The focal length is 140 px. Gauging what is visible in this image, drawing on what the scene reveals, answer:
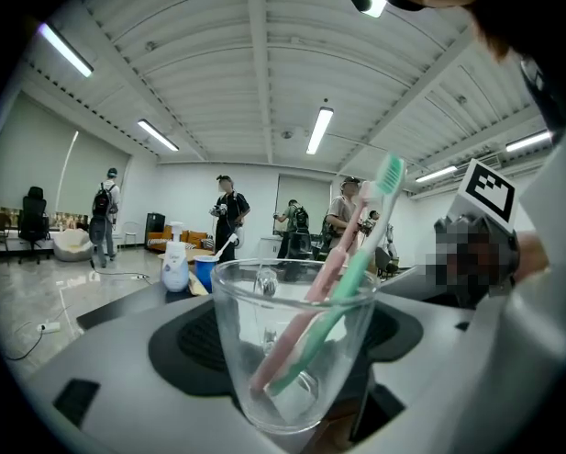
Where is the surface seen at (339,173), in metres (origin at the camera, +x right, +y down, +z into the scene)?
(1.606, -1.525, 3.601)

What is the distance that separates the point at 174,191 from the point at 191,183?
1.944 feet

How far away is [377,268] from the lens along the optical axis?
2.39 m

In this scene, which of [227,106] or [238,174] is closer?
[227,106]

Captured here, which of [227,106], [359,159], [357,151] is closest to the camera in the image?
[227,106]

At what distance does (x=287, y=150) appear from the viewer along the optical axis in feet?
10.32

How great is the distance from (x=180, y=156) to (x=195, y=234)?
2.45m

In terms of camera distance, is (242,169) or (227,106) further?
(242,169)

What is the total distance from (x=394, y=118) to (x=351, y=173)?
2.30 meters

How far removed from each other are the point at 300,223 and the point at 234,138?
2.45 metres

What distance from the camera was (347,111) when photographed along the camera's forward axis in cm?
171.4

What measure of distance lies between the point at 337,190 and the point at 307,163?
3.908 feet

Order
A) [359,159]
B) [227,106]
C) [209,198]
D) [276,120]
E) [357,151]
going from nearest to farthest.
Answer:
[227,106]
[276,120]
[357,151]
[359,159]
[209,198]

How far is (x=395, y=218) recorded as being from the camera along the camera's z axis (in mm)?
3803

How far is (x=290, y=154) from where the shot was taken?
11.038ft

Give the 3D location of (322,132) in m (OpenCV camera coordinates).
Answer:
(0.632, -1.529, 1.938)

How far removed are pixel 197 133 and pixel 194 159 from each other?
1.16 m

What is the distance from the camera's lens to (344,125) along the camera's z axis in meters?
2.04

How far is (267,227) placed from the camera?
3720 mm

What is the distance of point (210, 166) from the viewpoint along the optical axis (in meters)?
3.63

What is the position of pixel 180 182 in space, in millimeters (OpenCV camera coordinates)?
(-3076, -1315, 3514)

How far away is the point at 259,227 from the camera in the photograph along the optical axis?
3.69 meters

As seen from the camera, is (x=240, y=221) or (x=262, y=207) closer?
(x=240, y=221)
